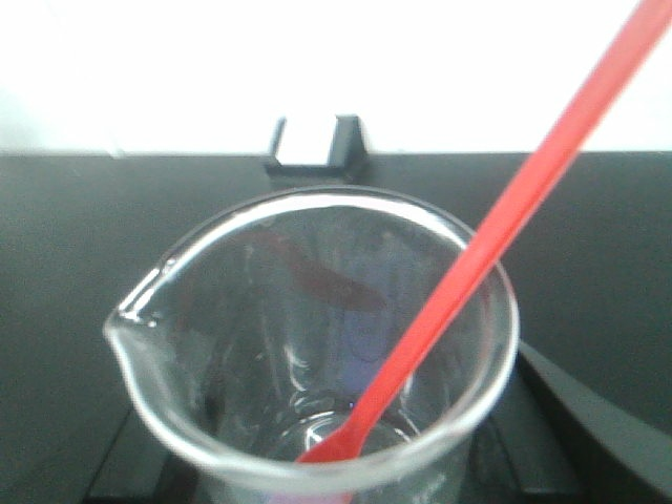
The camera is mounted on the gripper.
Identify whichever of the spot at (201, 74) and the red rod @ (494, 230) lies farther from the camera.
the spot at (201, 74)
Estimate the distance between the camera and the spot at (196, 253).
0.114 metres
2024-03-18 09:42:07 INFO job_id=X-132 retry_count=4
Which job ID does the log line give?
X-132
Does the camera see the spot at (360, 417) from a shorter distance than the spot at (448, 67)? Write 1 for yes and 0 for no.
1
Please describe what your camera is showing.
A clear beaker with a spout stands in front of a dark surface, with a long red stick slanting into it and a bright background behind.
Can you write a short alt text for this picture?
A red stick leans inside a clear beaker on a dark surface.
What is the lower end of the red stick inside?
A clear beaker
